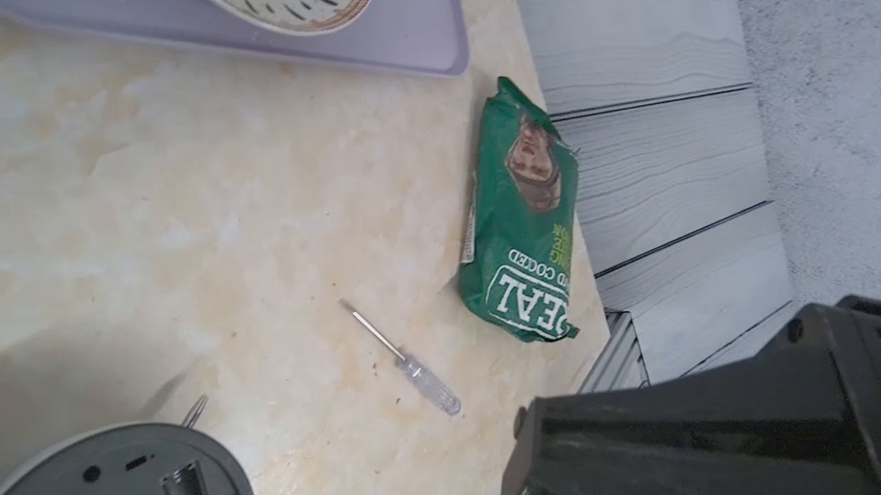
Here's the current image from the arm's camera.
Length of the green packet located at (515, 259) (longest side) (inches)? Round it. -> It measures roughly 9 inches.
